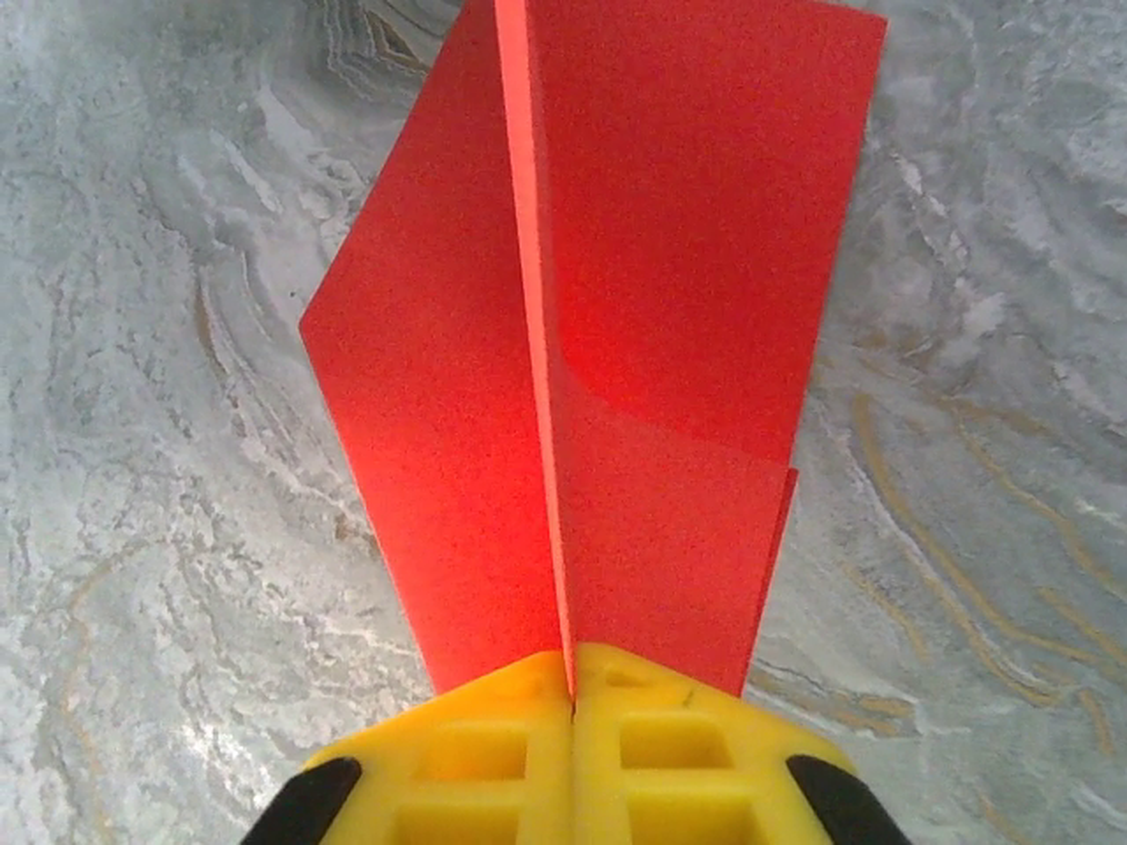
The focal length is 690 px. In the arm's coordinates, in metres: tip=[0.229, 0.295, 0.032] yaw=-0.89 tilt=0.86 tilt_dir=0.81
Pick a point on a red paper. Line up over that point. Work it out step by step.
Red paper: pixel (687, 264)
Where the gripper would land: (588, 688)
Gap right in the image ≈ 0.022 m
Gap up in the image ≈ 0.073 m
Image right, in the arm's axes = (cos(yaw), sin(yaw)) = (cos(-0.89), sin(-0.89)) = (0.629, -0.777)
Image up, in the arm's axes = (-sin(yaw), cos(yaw)) = (0.777, 0.629)
Move = gap right · image right + gap up · image up = 0.022 · (0.629, -0.777) + 0.073 · (0.777, 0.629) = (0.071, 0.029) m
Goal = tip + move = (0.229, 0.295) + (0.071, 0.029) = (0.300, 0.324) m
Distance to move = √(0.071² + 0.029²) = 0.077 m
Lined up before the move (within 0.02 m)? 0.077 ≥ 0.02, so no
